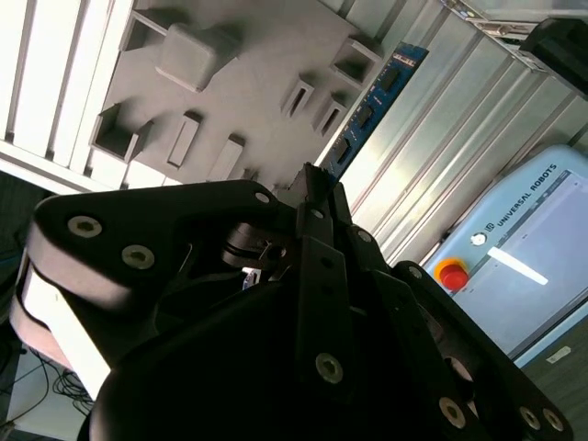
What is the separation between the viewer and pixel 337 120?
33.7cm

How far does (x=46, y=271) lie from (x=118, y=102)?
322 mm

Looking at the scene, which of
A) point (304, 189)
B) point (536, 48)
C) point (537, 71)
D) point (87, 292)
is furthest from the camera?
point (537, 71)

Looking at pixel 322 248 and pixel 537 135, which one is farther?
pixel 537 135

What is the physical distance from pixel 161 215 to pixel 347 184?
326 millimetres

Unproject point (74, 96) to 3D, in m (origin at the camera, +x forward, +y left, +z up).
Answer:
(0.348, 0.210, 0.117)

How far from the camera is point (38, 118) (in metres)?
0.359

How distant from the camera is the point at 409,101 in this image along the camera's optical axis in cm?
35.4

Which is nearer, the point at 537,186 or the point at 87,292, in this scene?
the point at 87,292

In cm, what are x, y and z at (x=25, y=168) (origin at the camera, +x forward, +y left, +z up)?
(38.5, 28.6, 5.2)

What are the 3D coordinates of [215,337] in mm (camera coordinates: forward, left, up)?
(70, 15, -23)

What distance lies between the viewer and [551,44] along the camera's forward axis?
0.204m

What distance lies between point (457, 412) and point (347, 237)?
7.0 cm

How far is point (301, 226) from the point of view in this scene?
0.116m

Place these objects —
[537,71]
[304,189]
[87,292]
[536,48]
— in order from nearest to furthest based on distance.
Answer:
1. [87,292]
2. [304,189]
3. [536,48]
4. [537,71]

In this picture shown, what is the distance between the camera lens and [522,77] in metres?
0.343

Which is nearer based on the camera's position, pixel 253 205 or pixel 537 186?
pixel 253 205

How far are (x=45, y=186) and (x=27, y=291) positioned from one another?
38.1 cm

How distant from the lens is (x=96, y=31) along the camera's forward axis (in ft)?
1.048

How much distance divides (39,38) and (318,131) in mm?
263

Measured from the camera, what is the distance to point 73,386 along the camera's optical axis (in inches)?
61.23

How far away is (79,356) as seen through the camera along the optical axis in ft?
0.232

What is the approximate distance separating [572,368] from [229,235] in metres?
2.510
